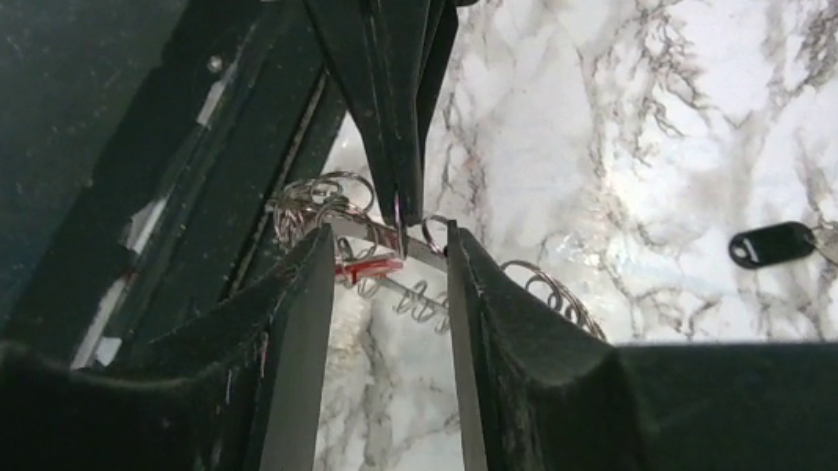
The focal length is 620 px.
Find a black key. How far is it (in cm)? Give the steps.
Pixel: (782, 242)
Endpoints: (731, 255), (812, 235)
Size in pixels = sqrt((812 - 731)**2 + (255 - 235)**2) = 83 px
True size ~ 4.8 cm
Depth = focal length * true size / size in pixels = 620 * 4.8 / 83 = 35.9 cm
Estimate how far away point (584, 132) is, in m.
0.398
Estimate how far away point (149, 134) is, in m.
0.425
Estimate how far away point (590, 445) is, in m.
0.044
